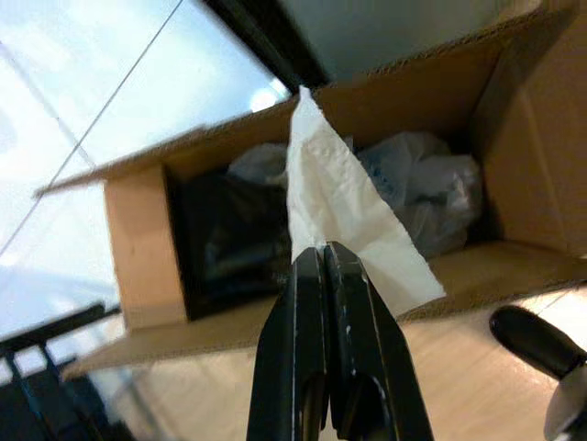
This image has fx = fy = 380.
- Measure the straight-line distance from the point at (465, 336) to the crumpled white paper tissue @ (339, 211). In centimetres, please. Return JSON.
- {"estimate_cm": 57.3}
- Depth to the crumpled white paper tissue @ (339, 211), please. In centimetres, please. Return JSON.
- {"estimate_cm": 12.4}
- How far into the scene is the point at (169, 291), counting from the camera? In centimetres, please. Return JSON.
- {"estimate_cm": 37.3}
